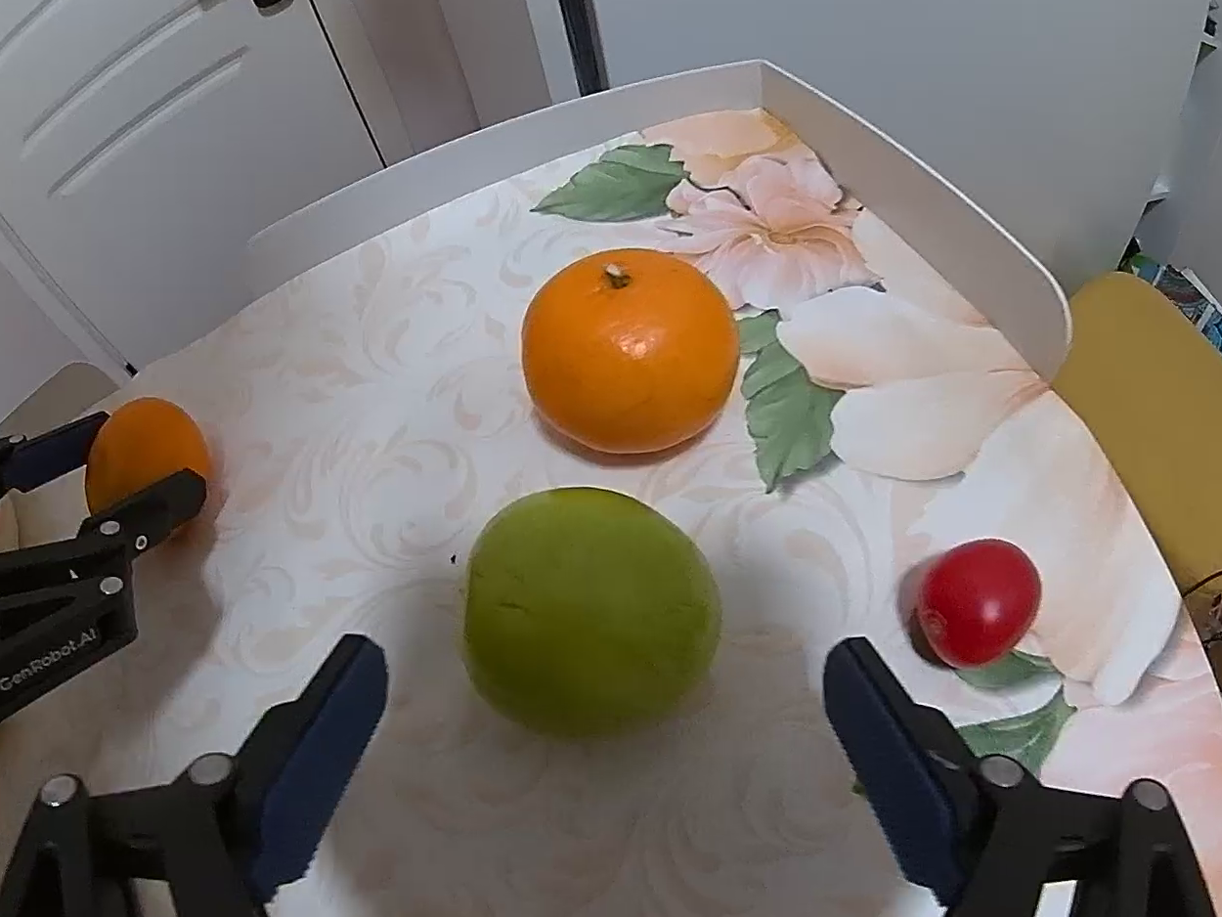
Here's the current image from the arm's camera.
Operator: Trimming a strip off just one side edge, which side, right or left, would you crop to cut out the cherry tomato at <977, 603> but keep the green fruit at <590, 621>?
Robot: Right.
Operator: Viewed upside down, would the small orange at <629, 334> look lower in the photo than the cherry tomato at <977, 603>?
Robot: Yes.
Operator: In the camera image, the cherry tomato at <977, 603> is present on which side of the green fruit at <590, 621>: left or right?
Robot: Right.
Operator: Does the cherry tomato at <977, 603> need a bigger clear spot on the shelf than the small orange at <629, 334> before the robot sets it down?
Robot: No.
